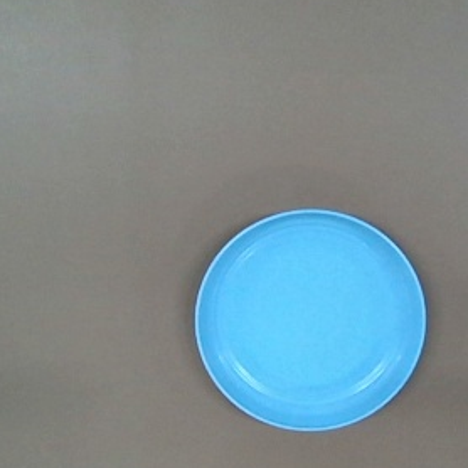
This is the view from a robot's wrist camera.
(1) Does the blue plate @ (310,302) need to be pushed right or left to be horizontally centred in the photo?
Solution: left
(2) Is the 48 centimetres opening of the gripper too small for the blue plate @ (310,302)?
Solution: nope
